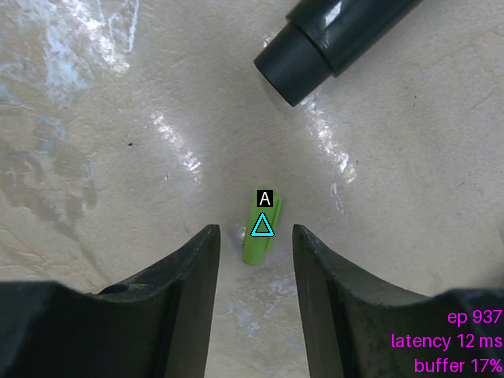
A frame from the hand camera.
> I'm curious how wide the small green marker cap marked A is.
It's about 1.4cm across.
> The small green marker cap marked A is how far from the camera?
Somewhere near 15.6cm.
